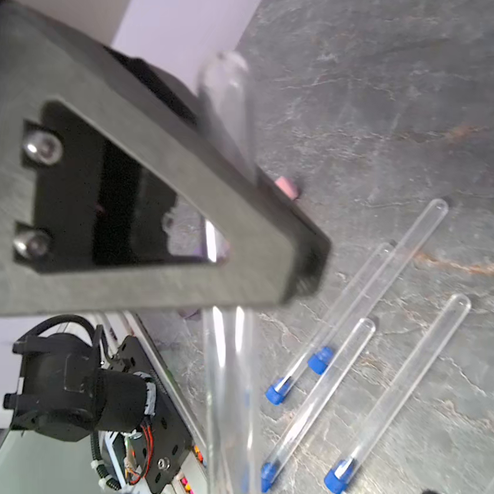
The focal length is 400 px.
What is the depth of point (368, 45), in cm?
40.8
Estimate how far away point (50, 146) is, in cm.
7.7
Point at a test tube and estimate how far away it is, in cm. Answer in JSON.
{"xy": [392, 398], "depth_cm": 28.4}
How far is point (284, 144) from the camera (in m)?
0.45
